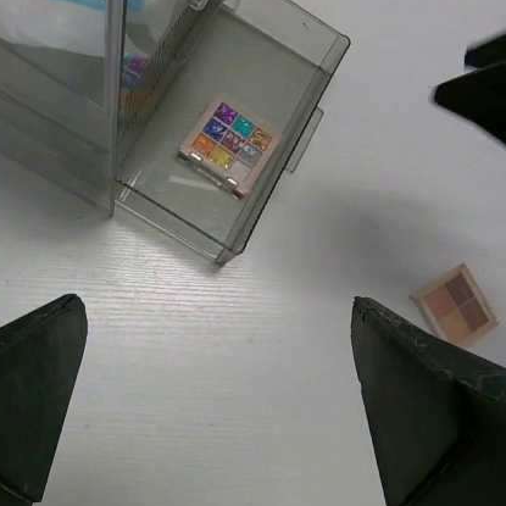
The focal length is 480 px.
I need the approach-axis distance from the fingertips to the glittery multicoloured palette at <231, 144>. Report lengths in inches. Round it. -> The glittery multicoloured palette at <231, 144>: 10 inches.
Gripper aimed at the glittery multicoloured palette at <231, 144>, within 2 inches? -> No.
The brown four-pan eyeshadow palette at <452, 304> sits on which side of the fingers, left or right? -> The answer is right.
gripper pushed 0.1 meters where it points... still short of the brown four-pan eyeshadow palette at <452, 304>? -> Yes.
